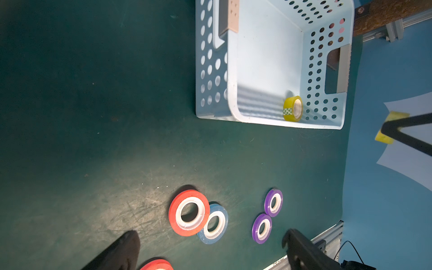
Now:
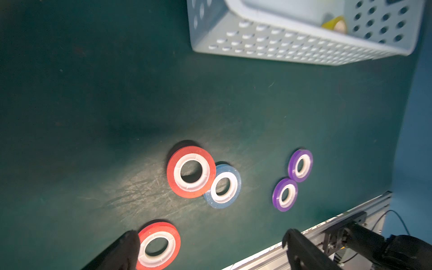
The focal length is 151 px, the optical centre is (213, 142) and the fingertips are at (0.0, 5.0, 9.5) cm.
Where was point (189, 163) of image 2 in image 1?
[188, 204]
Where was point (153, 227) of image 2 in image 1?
[151, 265]
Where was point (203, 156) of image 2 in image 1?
[200, 199]
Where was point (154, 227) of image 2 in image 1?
[152, 265]
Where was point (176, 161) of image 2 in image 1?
[178, 204]
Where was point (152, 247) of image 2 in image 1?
out of view
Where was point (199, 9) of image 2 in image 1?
[207, 97]
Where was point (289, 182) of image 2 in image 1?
[265, 217]
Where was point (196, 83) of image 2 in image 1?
[198, 140]
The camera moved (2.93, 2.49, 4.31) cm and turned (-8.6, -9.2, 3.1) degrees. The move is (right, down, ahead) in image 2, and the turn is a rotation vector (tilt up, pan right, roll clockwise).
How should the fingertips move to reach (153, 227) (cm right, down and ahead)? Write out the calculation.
In image 1: (151, 265)
Lens distortion: small
Corrected for the turn = (151, 265) rotated by (8.6, 9.2, -3.1) degrees = (187, 229)
Shift in x = 187 - 153 = 34 px
Pixels from centre = 187 - 213 = -26 px
Depth = (focal length · move right - pixels from centre · move ahead) / shift = (151 · 2.93 - (-26) · 4.31) / 34 = (442.43 - (-112.06)) / 34 = 554.49 / 34 = 16.3 cm
Right of the camera ≈ -6.5 cm
Down from the camera ≈ 8.6 cm
From the fingertips = (right, down, depth) - fingertips = (-6.5, 8.6, 16.3) - (0.0, 5.0, 9.5) = (-6.5, 3.6, 6.8) cm
Between the fingers? no
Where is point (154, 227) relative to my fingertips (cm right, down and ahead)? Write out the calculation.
In image 1: (152, 265)
Lens distortion: small
Corrected for the turn = (152, 265) rotated by (8.6, 9.2, -3.1) degrees = (188, 229)
Shift in x = 188 - 154 = 34 px
Pixels from centre = 188 - 213 = -25 px
Depth = (focal length · move right - pixels from centre · move ahead) / shift = (151 · 2.93 - (-25) · 4.31) / 34 = (442.43 - (-107.75)) / 34 = 550.18 / 34 = 16.2 cm
Right of the camera ≈ -6.3 cm
Down from the camera ≈ 8.6 cm
From the fingertips = (right, down, depth) - fingertips = (-6.3, 8.6, 16.2) - (0.0, 5.0, 9.5) = (-6.3, 3.6, 6.7) cm
Between the fingers? no
